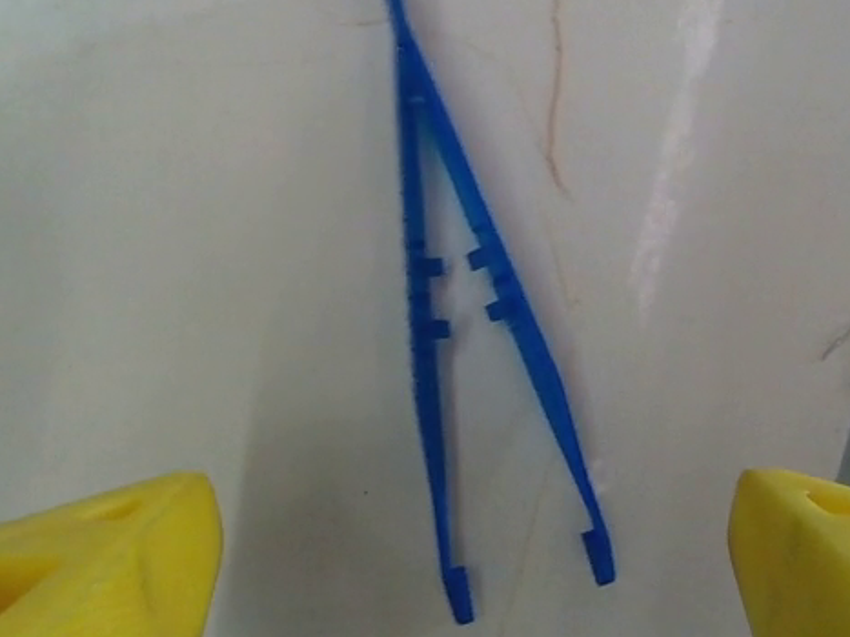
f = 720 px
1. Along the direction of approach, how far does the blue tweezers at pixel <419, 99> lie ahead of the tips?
4.0 cm more.
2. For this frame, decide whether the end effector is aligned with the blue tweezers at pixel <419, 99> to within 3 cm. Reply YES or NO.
NO
